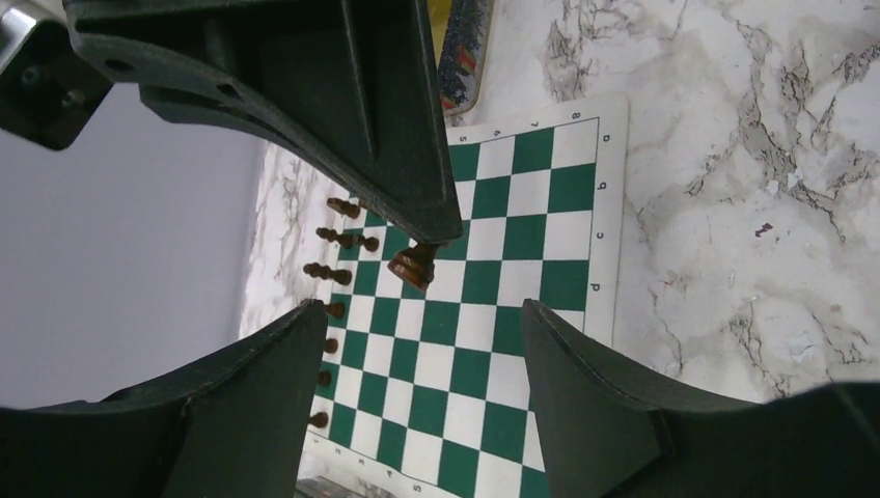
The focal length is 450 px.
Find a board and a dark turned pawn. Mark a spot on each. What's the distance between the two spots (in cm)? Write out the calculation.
Board: at (429, 433), depth ≈ 37.4 cm
Dark turned pawn: at (337, 204), depth ≈ 48.5 cm
Gap in the image plane ≈ 22.7 cm
Depth gap = 48.5 − 37.4 = 11.1 cm
Straight-line distance = √(gap in the image plane² + depth gap²) = √(22.7² + 11.1²) = 25.3 cm
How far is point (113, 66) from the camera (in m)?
0.13
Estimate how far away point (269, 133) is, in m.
0.17
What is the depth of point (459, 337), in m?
0.38
